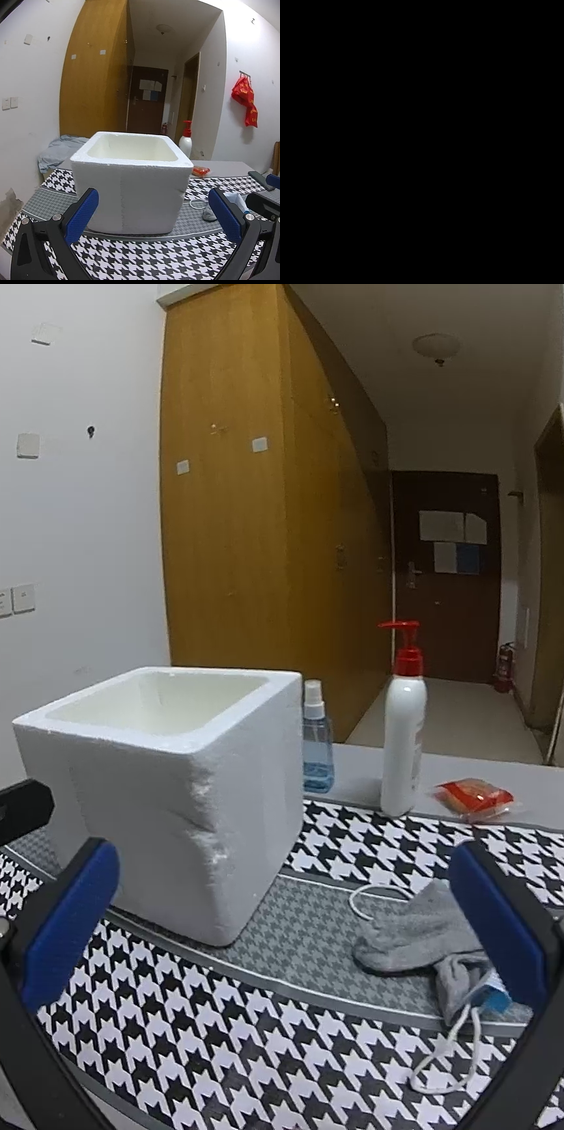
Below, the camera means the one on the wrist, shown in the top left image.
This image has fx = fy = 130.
If I'm looking through this camera, how far away is point column 230, row 128? No need to be exact. -> 1.3 m
0.089 m: is the white foam box seen at column 130, row 185 farther than that from the camera? Answer yes or no. -> yes
Less than 5.5 m between the lens and point column 188, row 74? Answer yes or no. -> yes
Depth estimate for point column 107, row 116, please. No need to be exact. -> 1.6 m
quick check: point column 99, row 156 or point column 138, row 62 closer to cam? -> point column 99, row 156
Tell me how far into the scene point column 153, row 134 sits, measured from the camera. No need to be exact. -> 4.0 m
